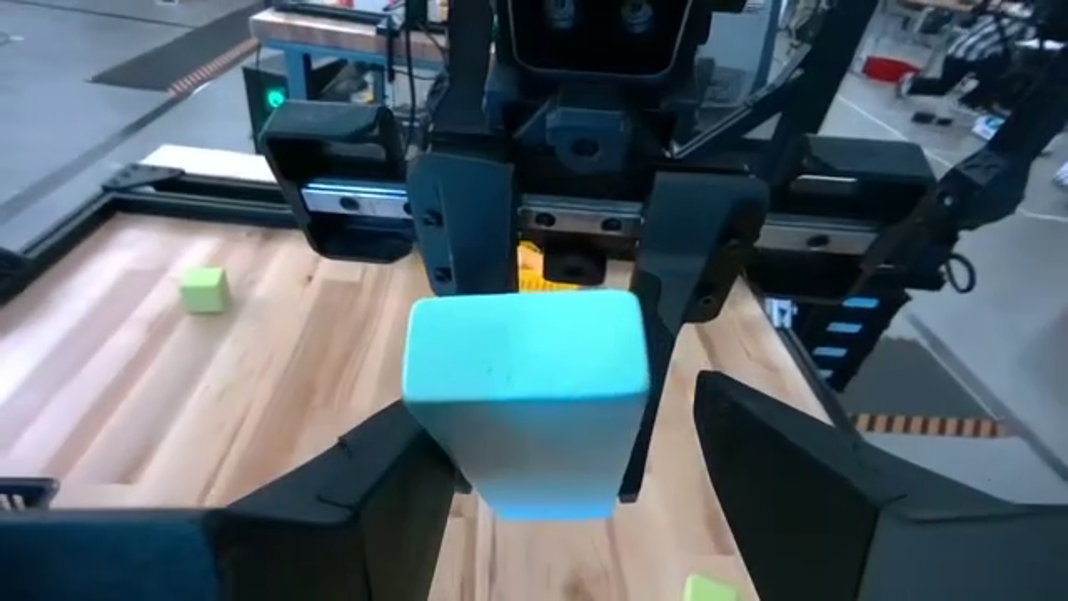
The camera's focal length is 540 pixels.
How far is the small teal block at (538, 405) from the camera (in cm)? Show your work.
Real size: about 3.2 cm
Edges: (410, 408), (645, 403)
Size in pixels = sqrt((645 - 410)^2 + (408 - 403)^2) = 235 px
Depth = focal length * real size / size in pixels = 540 * 3.2 / 235 = 7.4 cm
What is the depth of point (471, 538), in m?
0.351
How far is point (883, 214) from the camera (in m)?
0.144
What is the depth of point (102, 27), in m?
3.944
